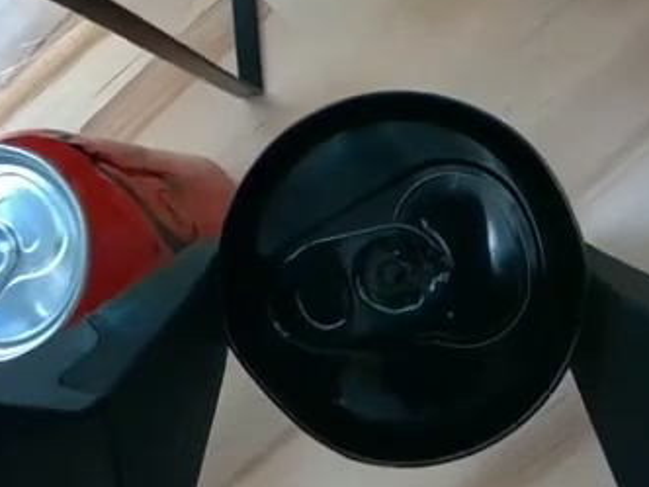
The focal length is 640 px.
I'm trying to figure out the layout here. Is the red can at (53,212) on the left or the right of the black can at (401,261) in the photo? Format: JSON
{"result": "left"}

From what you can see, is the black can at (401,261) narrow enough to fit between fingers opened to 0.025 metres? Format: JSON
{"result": false}

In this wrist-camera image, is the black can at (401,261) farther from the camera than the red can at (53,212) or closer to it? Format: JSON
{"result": "closer"}

